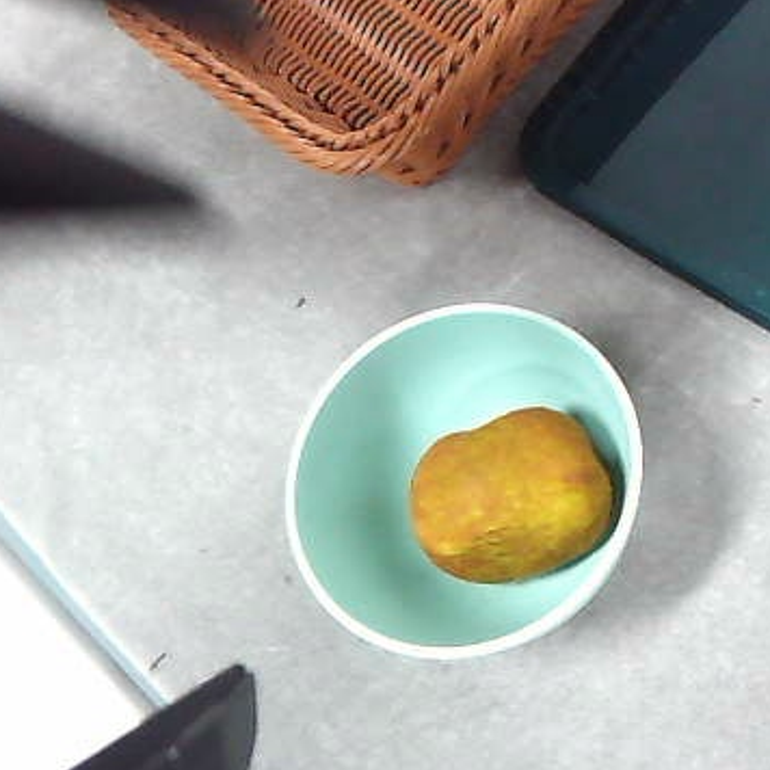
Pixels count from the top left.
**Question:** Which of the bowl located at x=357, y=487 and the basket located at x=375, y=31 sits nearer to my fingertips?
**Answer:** the bowl

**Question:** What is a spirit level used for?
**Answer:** A spirit level is used to check whether a surface is perfectly horizontal or vertical.

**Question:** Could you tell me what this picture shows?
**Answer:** A mint green bowl with a lumpy yellow-brown object inside sits on a grey surface, near a woven basket, a dark tray-like object and the dark tips of a gripper.

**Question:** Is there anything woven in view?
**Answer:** Yes, there is a woven brown basket at the top.

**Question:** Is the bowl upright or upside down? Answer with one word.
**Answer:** Upright

